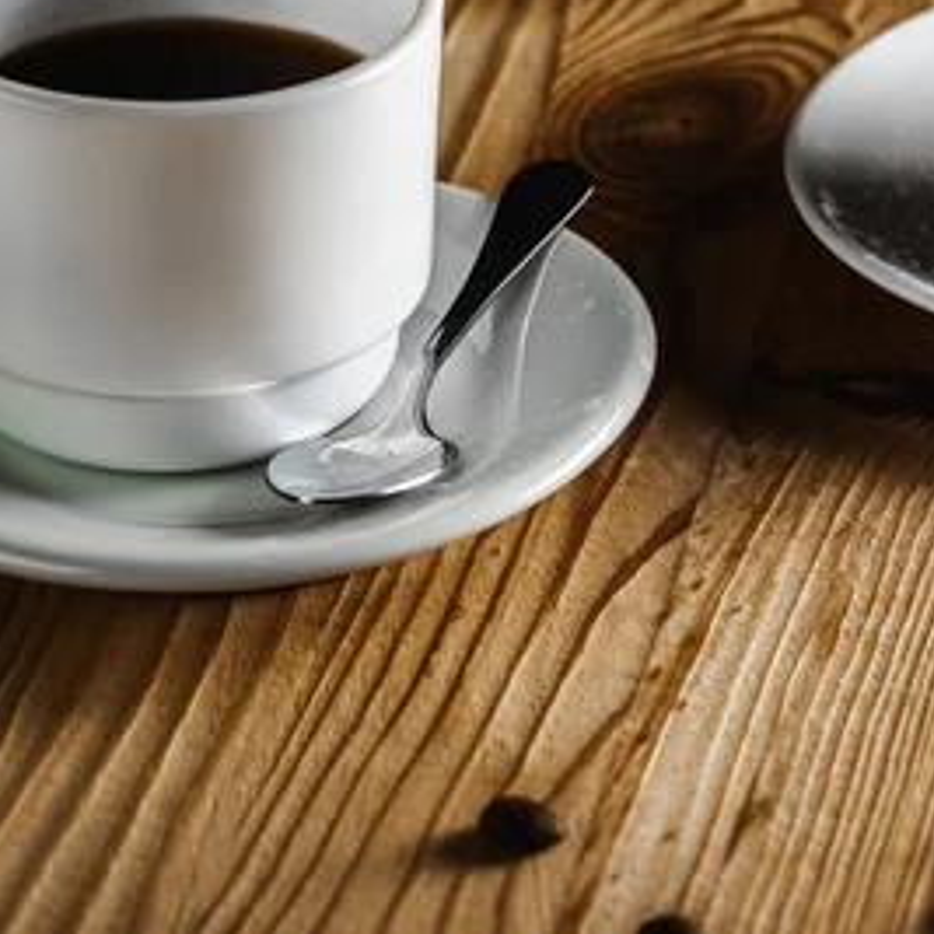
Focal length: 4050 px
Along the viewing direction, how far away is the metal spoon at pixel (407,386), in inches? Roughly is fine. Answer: approx. 24 inches
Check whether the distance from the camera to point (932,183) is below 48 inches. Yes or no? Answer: yes
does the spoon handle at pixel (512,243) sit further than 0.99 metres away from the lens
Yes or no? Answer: no
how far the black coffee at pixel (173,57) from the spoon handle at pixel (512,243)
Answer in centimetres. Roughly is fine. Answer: approx. 6 centimetres
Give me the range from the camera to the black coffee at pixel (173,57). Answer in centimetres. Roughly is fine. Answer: approx. 60 centimetres
